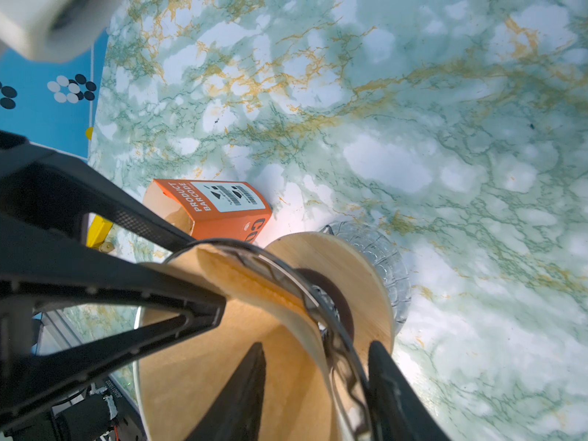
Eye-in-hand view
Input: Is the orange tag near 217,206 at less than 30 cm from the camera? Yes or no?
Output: Yes.
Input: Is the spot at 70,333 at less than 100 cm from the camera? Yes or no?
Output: Yes.
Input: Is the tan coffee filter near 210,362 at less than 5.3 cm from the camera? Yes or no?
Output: No.
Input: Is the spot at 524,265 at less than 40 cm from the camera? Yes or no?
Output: Yes.
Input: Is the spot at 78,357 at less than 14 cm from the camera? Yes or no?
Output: Yes.
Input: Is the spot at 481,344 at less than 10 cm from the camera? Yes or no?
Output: No.
